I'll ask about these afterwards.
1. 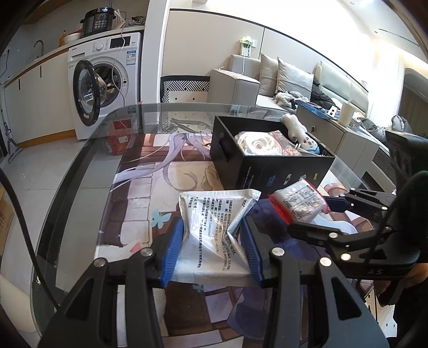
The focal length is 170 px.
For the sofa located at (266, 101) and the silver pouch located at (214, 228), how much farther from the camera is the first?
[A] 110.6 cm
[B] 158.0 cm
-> [A]
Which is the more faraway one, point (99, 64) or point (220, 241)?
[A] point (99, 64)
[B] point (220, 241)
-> [A]
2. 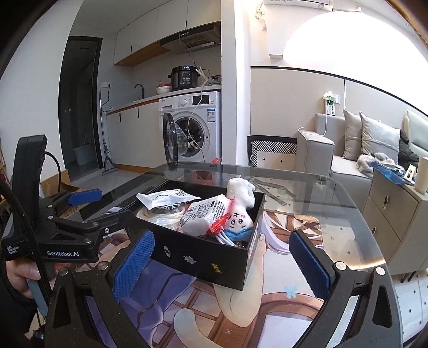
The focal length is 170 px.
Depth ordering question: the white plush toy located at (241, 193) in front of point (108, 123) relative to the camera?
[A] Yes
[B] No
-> [A]
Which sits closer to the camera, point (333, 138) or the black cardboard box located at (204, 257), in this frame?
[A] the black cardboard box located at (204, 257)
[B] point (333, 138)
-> [A]
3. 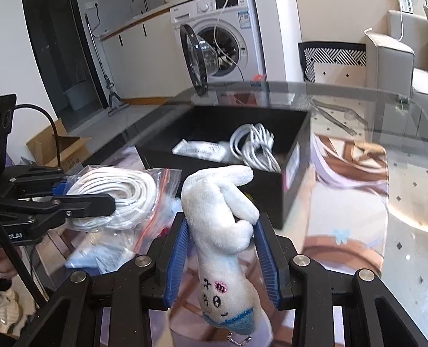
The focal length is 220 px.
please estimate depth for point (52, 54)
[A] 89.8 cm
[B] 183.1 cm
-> [B]
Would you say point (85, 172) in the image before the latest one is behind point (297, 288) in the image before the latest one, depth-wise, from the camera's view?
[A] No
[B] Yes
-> [B]
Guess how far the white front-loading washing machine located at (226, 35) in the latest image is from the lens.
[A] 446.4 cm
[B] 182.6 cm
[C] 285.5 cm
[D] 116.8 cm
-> [D]
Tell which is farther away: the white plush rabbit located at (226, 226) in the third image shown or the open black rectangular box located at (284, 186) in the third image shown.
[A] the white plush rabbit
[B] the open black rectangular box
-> [B]
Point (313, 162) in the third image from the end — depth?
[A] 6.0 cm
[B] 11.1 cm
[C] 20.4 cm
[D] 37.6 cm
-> [C]
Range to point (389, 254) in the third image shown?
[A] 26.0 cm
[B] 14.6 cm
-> [B]
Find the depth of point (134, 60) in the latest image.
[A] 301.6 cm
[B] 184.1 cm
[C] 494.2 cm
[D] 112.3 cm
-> [B]
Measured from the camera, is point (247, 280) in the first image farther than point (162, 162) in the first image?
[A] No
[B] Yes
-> [A]
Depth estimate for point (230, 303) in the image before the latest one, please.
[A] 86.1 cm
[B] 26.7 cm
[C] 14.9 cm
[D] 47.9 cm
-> [C]
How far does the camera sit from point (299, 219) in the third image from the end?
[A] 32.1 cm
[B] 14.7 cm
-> [B]
